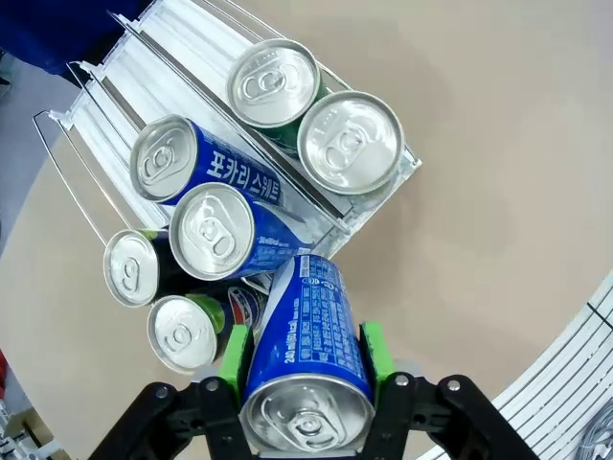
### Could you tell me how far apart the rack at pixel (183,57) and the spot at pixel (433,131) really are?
approximately 10.8 inches

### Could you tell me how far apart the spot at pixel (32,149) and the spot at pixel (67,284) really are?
approximately 70.6 inches

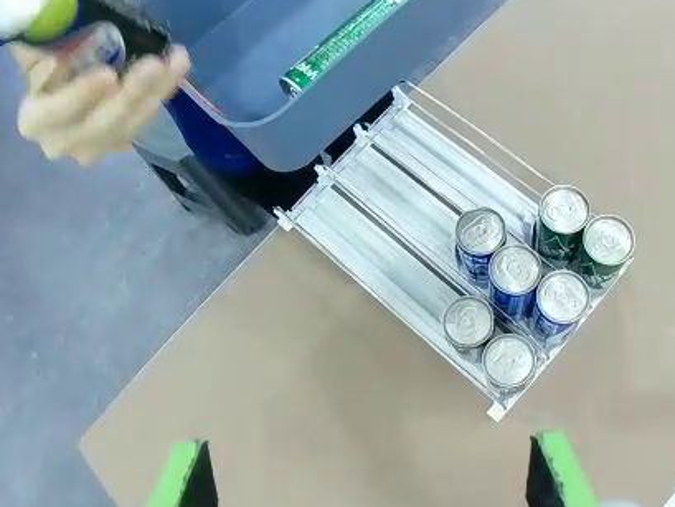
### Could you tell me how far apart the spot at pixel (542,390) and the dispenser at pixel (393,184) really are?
approximately 12.6 inches

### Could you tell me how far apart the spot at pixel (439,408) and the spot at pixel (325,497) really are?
approximately 6.9 inches

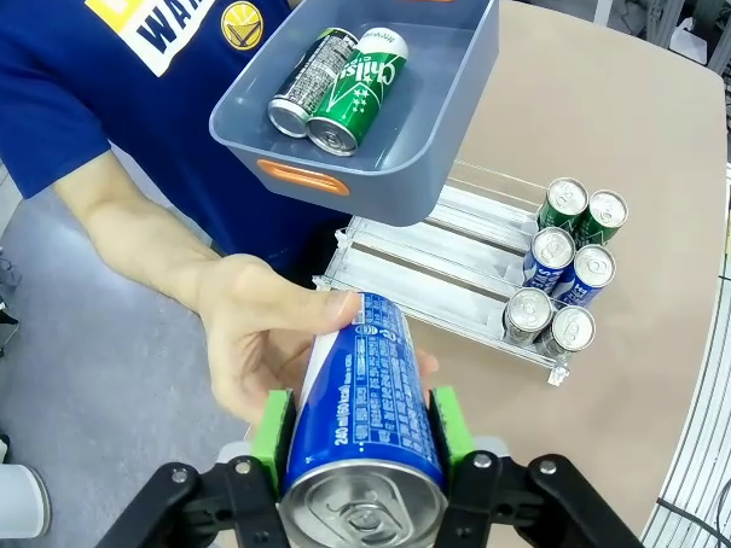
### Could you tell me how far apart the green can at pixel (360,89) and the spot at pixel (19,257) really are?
approximately 108.9 inches

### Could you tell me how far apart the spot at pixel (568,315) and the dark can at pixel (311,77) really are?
approximately 14.6 inches

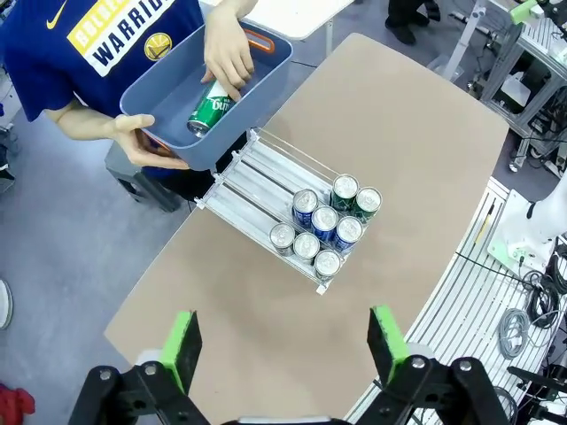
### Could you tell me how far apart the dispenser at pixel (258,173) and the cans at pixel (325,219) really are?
approximately 10.5 inches

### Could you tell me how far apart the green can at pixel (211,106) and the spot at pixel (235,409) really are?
approximately 25.7 inches

